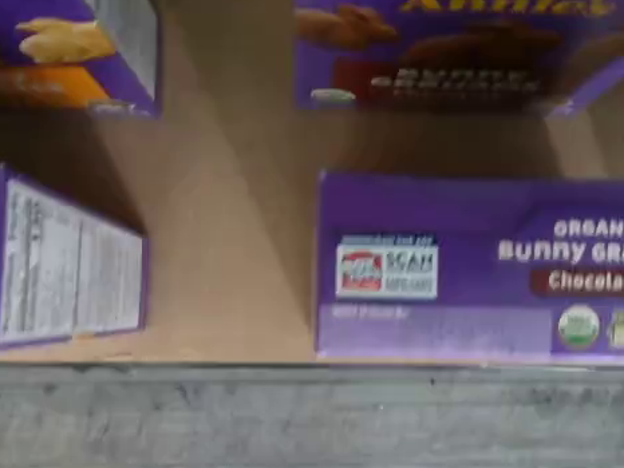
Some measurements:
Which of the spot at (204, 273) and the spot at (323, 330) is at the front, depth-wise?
The spot at (323, 330).
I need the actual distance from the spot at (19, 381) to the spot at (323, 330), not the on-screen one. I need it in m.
Approx. 0.319 m.
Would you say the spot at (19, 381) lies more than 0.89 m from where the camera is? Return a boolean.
False
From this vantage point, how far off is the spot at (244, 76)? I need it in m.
Approx. 0.407 m.
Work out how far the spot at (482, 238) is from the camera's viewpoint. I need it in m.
Approx. 0.198 m.
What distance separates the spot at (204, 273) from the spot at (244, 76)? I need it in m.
Approx. 0.100 m.
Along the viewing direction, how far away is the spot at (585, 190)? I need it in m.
Approx. 0.201 m.
